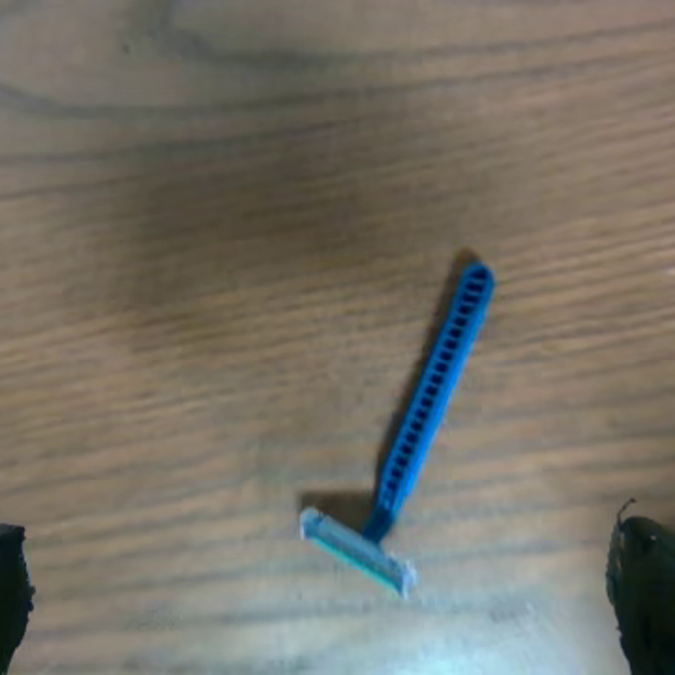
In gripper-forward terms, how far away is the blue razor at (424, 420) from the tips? ~0.11 meters
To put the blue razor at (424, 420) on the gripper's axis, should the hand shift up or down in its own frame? Down
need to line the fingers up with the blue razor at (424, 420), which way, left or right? Right
